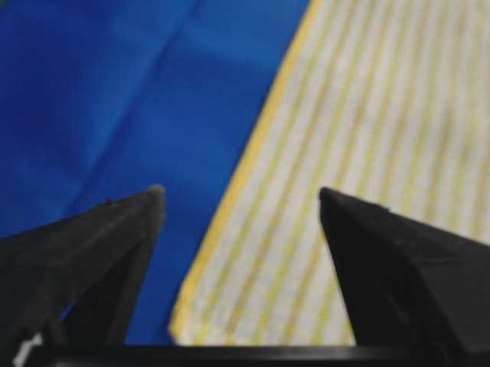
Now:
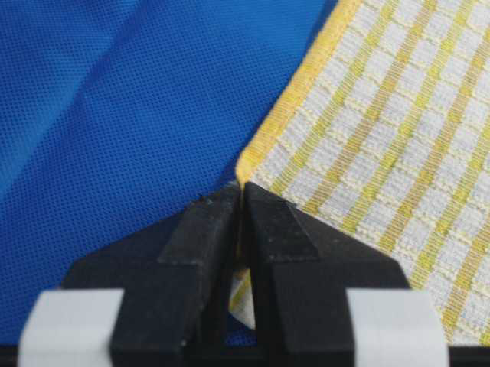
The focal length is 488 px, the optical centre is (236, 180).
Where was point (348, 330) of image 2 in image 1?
on the gripper
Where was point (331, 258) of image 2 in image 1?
on the gripper
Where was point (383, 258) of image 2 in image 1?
on the gripper
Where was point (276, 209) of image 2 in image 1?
on the gripper
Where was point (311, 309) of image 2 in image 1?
on the gripper
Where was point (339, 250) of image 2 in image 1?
on the gripper
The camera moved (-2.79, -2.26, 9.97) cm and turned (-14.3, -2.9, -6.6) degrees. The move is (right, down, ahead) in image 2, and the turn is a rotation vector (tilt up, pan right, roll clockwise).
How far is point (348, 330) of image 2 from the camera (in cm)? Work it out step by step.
In image 1: it moves with the camera, so can't triangulate
Estimated depth ≈ 7.2 cm
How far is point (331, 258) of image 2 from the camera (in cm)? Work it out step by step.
In image 1: it moves with the camera, so can't triangulate
Estimated depth ≈ 9.4 cm
